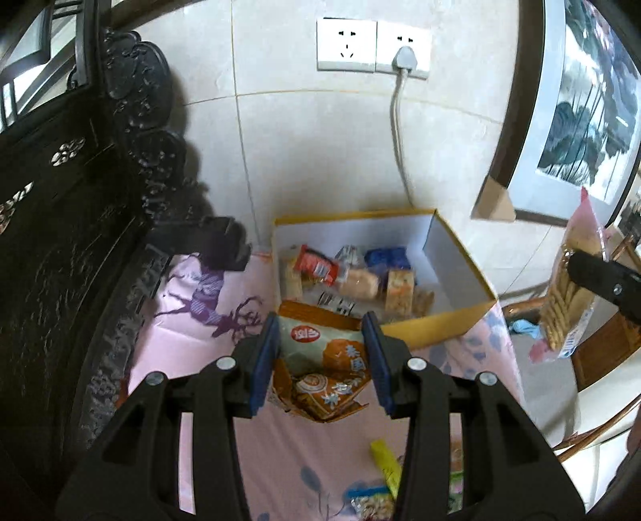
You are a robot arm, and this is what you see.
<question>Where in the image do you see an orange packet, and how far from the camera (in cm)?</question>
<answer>x=324, y=373, 10 centimeters</answer>
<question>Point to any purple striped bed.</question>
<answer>I'd need a view that shows the purple striped bed, and this one doesn't.</answer>
